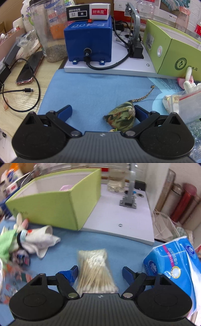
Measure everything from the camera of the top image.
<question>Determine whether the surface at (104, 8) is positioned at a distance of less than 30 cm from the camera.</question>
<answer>Yes.</answer>
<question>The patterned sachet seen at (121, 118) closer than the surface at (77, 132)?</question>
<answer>No.</answer>
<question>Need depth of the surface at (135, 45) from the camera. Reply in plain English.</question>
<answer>Seen from the camera, the surface at (135, 45) lies at a depth of 20.5 cm.</answer>
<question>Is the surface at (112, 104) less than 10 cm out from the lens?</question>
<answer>No.</answer>
